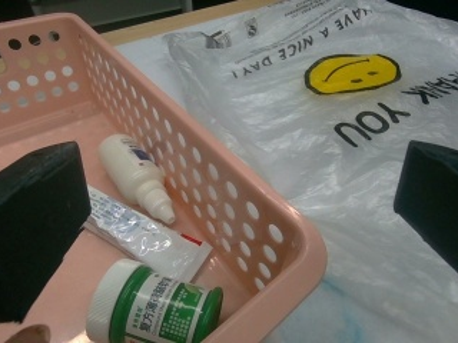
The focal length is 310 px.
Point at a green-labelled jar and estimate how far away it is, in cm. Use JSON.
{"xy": [152, 306], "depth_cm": 13.8}
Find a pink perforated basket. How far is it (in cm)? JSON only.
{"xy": [266, 215], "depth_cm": 13.1}
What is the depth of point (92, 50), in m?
0.243
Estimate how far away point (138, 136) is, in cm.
23.4
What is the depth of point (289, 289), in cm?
10.1
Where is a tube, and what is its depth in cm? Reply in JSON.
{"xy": [138, 232], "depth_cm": 19.3}
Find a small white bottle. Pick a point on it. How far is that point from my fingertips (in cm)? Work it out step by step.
Where the fingertips would meet: at (240, 158), depth ≈ 10.8 cm
Small white bottle: at (133, 172), depth ≈ 20.7 cm
Ahead = object depth - fingertip depth = 20.7 - 10.8 = 9.9 cm
Right of the fingertips ≈ -6.6 cm
Down from the fingertips ≈ 0.5 cm
Distance = √(ahead² + right² + down²) = √(9.9² + (-6.6)² + 0.5²) = 11.9 cm
